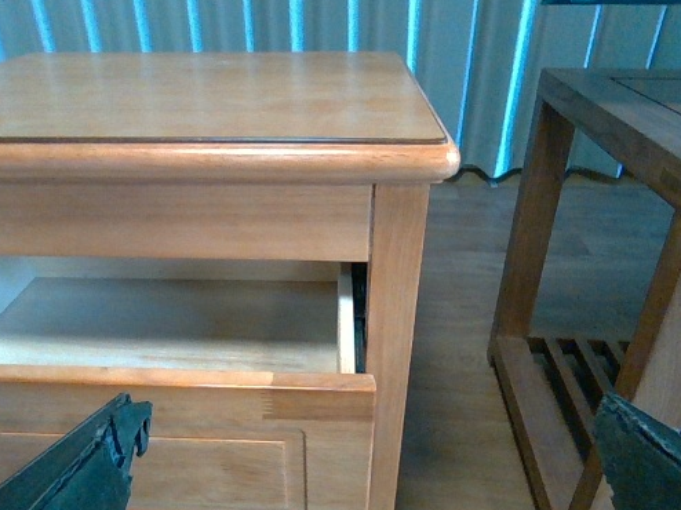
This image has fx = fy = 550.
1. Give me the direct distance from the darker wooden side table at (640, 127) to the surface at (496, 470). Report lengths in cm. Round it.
about 47cm
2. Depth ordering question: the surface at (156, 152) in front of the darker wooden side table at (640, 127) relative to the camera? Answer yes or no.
yes
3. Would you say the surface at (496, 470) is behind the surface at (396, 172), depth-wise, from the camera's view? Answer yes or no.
yes
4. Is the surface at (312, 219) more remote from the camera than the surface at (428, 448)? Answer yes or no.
no
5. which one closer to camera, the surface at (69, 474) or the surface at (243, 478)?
the surface at (69, 474)
